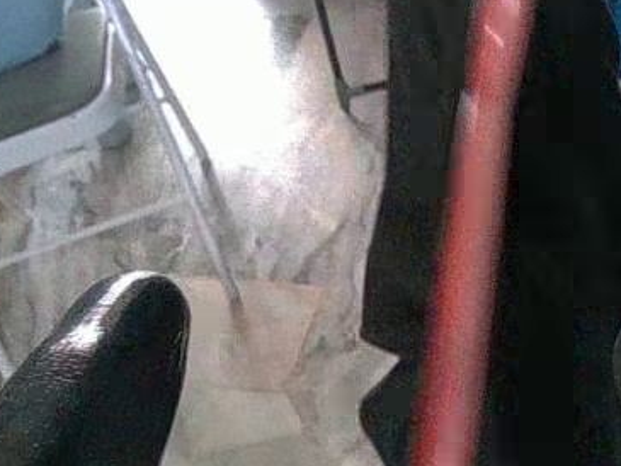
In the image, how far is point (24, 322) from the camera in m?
1.292

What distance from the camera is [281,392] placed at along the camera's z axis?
1.035 metres

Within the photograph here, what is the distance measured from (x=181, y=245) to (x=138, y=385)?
1259 mm

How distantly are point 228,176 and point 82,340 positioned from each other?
1.366 metres

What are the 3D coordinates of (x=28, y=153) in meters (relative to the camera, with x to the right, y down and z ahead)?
(-0.365, -0.102, 0.946)

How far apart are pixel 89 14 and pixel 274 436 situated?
2.341ft

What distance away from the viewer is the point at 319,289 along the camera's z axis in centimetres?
115.4

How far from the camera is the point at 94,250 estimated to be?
1.377m

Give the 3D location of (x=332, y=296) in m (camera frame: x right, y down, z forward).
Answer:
(0.038, 0.104, 1.134)

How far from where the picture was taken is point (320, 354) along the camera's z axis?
1.061m

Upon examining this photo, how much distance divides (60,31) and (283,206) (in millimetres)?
470

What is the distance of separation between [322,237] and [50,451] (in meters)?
1.174

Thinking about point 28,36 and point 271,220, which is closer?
point 28,36

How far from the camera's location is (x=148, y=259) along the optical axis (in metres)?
1.320

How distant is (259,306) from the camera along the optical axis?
3.813ft

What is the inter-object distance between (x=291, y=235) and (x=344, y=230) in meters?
0.097

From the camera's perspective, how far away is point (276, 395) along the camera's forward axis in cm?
103.5

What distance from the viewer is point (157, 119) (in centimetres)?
114.7

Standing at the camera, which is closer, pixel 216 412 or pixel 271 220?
pixel 216 412

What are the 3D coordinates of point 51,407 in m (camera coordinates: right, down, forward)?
(-0.025, 0.017, 0.069)
